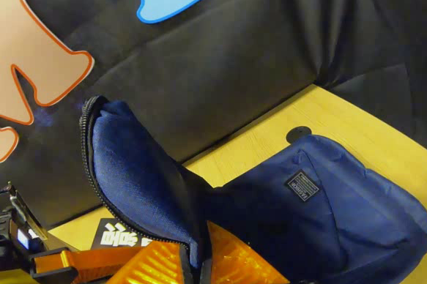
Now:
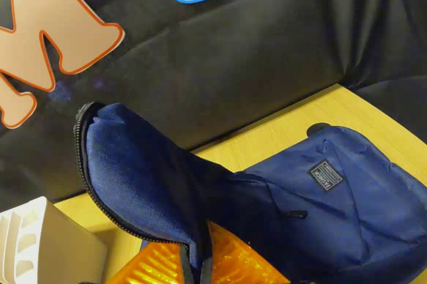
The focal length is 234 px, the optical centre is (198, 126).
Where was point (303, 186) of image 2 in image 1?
[281, 198]
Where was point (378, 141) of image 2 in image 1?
[359, 139]
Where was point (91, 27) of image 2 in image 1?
[60, 57]
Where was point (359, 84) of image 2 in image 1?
[335, 82]
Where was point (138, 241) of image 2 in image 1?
hidden
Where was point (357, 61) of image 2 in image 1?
[329, 59]
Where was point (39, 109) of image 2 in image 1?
[21, 142]
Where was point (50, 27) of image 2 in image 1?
[20, 60]
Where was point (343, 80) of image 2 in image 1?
[317, 80]
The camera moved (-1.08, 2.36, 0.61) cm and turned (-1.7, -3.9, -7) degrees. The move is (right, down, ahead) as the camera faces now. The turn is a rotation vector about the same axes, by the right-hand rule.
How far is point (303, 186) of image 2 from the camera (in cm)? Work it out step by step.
In image 1: (281, 198)
Lens distortion: too large to triangulate
Estimated depth ≈ 25.6 cm
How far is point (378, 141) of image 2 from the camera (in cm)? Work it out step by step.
In image 1: (359, 139)
Lens distortion: too large to triangulate
Estimated depth ≈ 33.1 cm
